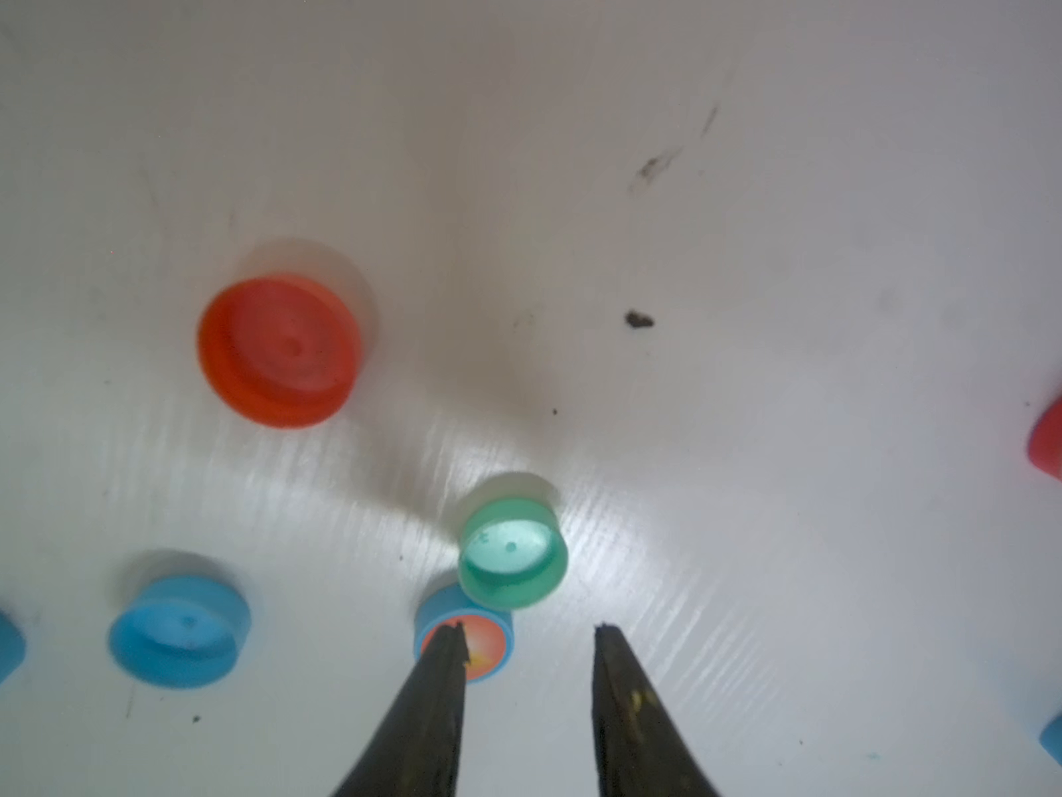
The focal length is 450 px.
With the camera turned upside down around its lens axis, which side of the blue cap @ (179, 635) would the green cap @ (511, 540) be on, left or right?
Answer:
left
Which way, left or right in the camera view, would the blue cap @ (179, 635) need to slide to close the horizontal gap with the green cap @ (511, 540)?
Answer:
right
